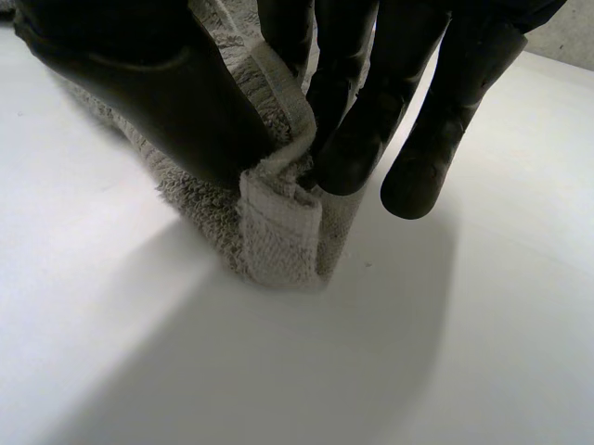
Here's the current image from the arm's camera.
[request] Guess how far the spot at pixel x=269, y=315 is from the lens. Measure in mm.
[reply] Roughly 142mm.
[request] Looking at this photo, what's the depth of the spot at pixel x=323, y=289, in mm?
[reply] It's roughly 153mm from the lens.
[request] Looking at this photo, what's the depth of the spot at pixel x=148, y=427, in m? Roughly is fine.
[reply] Depth: 0.11m.
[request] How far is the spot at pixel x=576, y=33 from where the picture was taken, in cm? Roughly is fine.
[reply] Maybe 51cm.
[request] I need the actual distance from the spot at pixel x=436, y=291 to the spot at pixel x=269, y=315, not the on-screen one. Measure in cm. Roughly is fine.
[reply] Straight line: 8cm.
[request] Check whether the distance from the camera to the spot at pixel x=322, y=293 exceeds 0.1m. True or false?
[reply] True.
